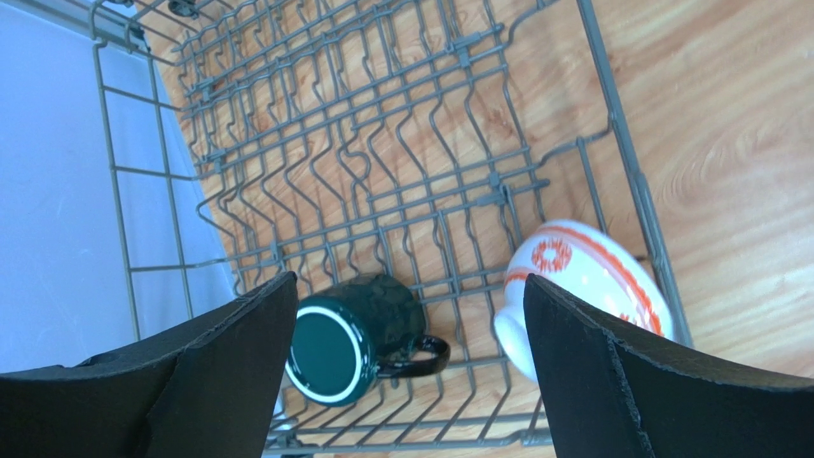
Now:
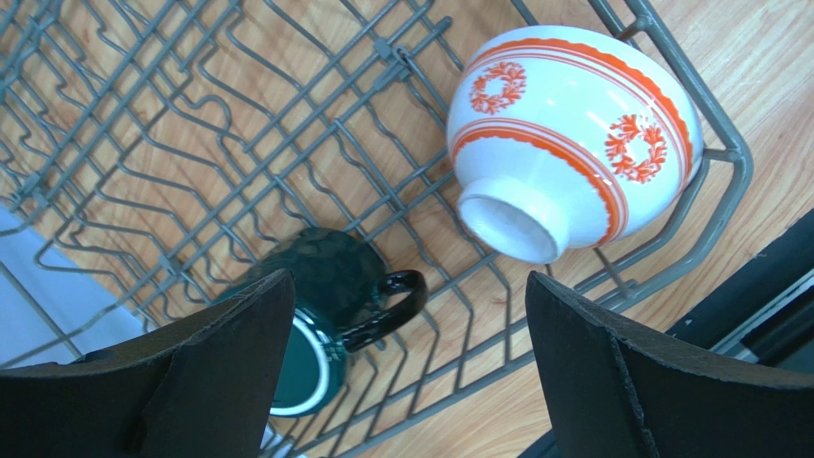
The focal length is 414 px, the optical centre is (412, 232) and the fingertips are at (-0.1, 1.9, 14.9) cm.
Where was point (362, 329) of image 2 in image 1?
[388, 366]
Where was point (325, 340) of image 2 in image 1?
[365, 360]
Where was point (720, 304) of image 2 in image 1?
out of view
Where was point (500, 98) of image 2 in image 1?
[550, 263]
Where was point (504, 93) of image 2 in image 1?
[554, 261]
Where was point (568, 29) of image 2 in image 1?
[611, 242]
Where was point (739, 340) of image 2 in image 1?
out of view
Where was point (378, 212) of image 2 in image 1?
[439, 287]
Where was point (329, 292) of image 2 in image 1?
[382, 328]
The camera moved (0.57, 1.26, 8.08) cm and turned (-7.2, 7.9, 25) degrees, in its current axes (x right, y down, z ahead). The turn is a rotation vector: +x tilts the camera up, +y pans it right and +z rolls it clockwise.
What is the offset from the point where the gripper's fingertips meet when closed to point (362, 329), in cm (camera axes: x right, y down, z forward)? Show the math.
Same point in image 1: (388, 366)
Lens distortion: small, but there's too little parallax to triangulate reliably
Depth ≈ 20.7 cm
Right of the camera = (x − centre x) × depth ÷ focal length = (362 − 412) × 20.7 ÷ 414 = -2.5 cm
Down from the camera = (y − centre y) × depth ÷ focal length = (329 − 232) × 20.7 ÷ 414 = 4.8 cm
Offset = (right, down, depth) − fingertips = (-2.5, 4.8, 20.7) − (-0.1, 1.9, 14.9) = (-2.4, 2.9, 5.8) cm
Between the fingers? no
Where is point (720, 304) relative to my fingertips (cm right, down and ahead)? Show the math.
Same point in image 1: out of view, so can't triangulate
Depth ≈ 24.4 cm
Right of the camera ≈ 18.4 cm
Down from the camera ≈ 4.3 cm
Offset = (right, down, depth) − fingertips = (18.4, 4.3, 24.4) − (-0.1, 1.9, 14.9) = (18.5, 2.4, 9.5) cm
Between the fingers? no
